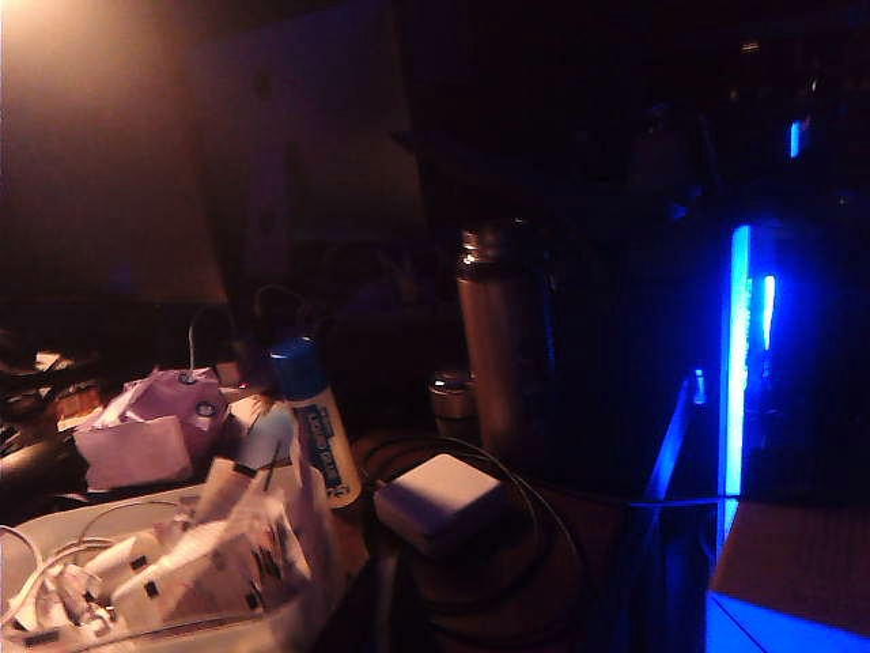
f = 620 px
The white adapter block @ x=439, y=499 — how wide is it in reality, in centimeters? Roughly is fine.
~9 cm.
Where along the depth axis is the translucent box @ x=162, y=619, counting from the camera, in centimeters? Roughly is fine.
~33 cm.
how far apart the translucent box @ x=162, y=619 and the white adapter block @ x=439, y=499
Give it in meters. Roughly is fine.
~0.20 m.
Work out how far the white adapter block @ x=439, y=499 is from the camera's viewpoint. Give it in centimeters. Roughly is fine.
~47 cm.
